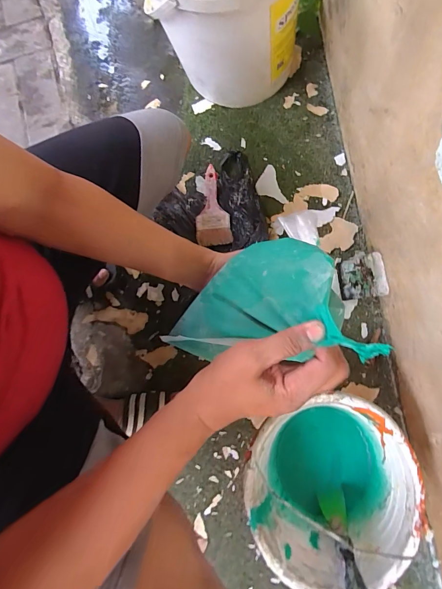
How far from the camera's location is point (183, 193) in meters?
0.776

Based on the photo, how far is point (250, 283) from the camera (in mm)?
401

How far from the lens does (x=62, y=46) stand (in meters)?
0.898

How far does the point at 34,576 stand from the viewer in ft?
0.920

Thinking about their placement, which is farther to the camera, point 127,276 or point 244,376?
point 127,276

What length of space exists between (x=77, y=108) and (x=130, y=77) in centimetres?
16.0

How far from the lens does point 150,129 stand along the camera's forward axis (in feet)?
1.816

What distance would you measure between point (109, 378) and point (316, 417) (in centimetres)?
41.1

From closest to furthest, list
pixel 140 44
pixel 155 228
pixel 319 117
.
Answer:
pixel 155 228, pixel 319 117, pixel 140 44

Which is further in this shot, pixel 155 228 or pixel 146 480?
pixel 155 228

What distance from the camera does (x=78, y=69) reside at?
883 mm

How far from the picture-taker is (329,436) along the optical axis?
0.640m

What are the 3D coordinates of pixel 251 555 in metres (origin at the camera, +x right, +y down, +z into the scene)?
(0.063, 0.431, 0.668)

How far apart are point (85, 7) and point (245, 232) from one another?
0.870 metres

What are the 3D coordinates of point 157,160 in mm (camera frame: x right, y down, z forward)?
(-101, -228, 545)

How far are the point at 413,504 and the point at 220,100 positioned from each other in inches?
33.34

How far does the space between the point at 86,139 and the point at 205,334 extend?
0.374 m

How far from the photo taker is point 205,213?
0.748 m

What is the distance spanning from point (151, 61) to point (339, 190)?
61.9 cm

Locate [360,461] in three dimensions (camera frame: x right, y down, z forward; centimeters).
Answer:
(24.5, 27.4, 60.9)

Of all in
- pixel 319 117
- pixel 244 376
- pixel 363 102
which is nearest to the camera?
pixel 244 376

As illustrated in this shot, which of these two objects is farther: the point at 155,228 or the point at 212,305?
the point at 155,228

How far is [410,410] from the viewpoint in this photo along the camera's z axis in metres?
0.591
